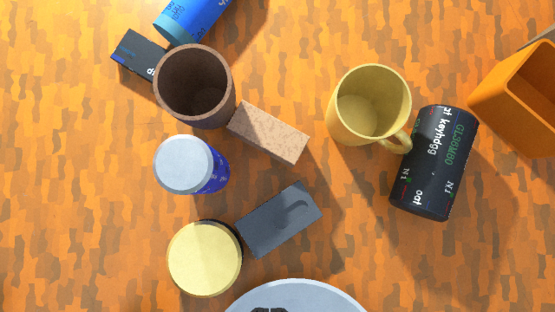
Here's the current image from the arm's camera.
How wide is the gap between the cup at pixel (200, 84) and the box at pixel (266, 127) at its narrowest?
0.3cm
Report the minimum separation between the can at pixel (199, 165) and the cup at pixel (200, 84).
1.7cm
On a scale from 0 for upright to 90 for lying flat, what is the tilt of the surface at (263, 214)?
90 deg
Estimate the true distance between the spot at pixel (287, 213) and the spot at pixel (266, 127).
10.0cm
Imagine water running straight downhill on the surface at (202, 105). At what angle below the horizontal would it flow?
0 deg
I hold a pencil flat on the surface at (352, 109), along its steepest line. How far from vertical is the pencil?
90 deg
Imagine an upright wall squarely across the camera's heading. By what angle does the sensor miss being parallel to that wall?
84 deg
